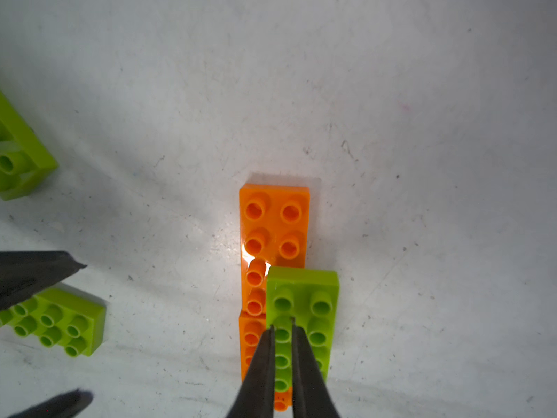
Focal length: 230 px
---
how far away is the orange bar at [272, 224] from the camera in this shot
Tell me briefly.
0.108 metres.
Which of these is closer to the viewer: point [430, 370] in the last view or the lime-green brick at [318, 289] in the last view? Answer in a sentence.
The lime-green brick at [318, 289] in the last view sits closer.
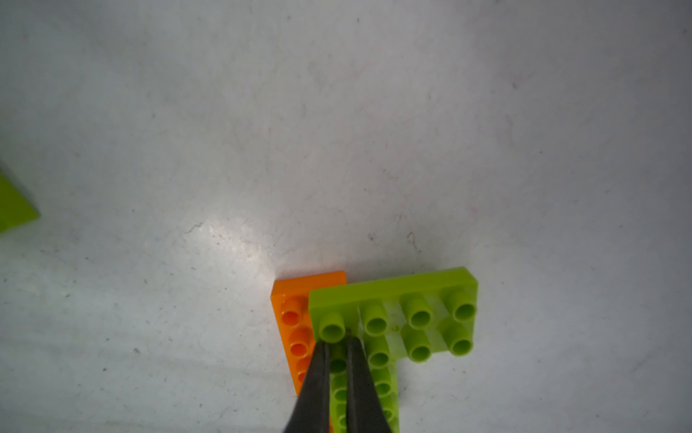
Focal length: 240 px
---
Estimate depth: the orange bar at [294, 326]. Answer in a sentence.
The depth is 0.097 metres.
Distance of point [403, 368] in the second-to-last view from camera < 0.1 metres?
no
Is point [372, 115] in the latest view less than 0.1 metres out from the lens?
yes
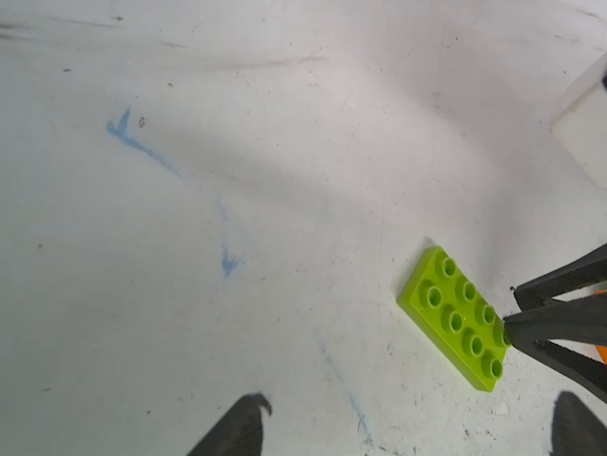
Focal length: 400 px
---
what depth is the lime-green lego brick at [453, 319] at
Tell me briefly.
Around 0.181 metres.
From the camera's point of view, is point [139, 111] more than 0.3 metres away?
no
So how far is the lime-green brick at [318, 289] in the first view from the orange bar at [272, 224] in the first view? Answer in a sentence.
It comes to 0.034 metres.
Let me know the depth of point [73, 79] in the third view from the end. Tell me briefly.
About 0.108 metres.
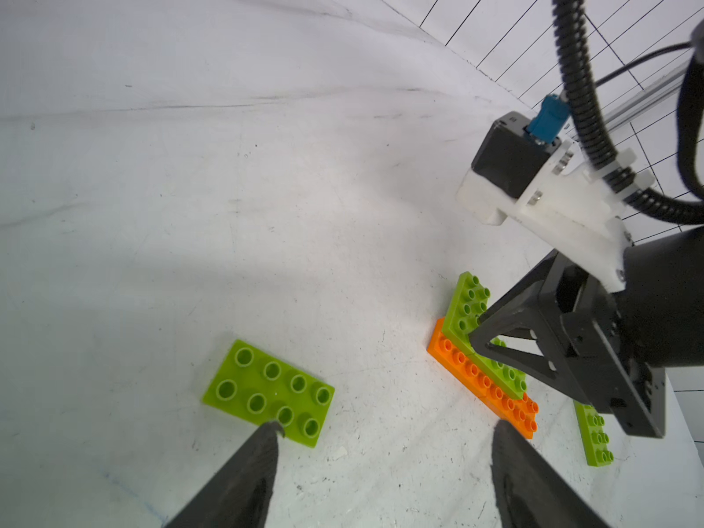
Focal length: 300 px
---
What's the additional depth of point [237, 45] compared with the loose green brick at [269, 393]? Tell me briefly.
About 0.078 metres further away.
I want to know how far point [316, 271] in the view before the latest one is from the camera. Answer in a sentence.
Its depth is about 0.164 metres.
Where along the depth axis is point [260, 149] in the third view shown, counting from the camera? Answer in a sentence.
It's roughly 0.160 metres from the lens.
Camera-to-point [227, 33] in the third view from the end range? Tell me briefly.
Maybe 0.073 metres.
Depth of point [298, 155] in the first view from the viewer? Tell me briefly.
0.107 metres.
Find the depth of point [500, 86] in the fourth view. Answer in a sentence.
It's 0.520 metres away.
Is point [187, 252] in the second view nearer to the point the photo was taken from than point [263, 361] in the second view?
yes
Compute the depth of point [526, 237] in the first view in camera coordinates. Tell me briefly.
Roughly 0.107 metres from the viewpoint.
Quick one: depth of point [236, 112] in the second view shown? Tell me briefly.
0.081 metres.
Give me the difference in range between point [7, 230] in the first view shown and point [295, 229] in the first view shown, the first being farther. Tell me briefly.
Approximately 0.030 metres.
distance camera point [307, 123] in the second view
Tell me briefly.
About 0.084 metres from the camera.
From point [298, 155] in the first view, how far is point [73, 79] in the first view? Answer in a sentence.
My estimate is 0.107 metres.
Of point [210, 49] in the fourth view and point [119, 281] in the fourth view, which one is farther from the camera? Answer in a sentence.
Point [210, 49] in the fourth view is further away.
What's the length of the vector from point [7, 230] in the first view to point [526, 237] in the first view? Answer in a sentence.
It's about 0.274 metres.
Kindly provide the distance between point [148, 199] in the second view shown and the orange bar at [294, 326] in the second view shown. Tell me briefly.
Roughly 0.070 metres in a straight line.
